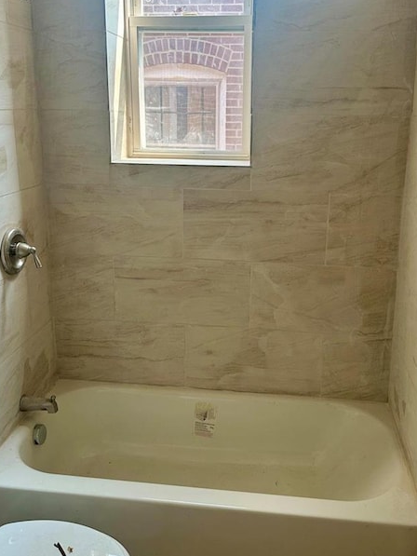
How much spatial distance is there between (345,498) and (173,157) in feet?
4.91

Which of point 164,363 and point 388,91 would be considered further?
point 164,363

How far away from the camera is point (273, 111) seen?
73.2 inches

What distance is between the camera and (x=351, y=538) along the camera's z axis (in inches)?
62.3

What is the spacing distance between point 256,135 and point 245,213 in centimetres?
30

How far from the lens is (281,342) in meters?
2.14

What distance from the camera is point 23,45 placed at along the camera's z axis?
1830 mm

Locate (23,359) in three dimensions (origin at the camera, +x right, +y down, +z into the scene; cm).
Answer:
(-70, 31, 201)

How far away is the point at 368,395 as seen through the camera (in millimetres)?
2151

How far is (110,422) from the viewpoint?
230 cm

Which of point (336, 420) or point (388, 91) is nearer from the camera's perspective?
point (388, 91)

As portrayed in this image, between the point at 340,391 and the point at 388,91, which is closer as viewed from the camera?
the point at 388,91

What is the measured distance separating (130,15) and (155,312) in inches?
48.8

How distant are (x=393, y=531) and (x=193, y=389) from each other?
0.97m

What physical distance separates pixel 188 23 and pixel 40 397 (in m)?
1.62

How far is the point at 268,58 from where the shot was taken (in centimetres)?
181

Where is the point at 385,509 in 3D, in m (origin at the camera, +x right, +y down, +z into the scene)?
(0.53, 0.69, 1.60)

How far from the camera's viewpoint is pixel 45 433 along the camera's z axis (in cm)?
206

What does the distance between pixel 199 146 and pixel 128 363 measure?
984 mm

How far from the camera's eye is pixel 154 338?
2.23 meters

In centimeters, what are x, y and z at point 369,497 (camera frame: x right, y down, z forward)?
(55, 74, 178)
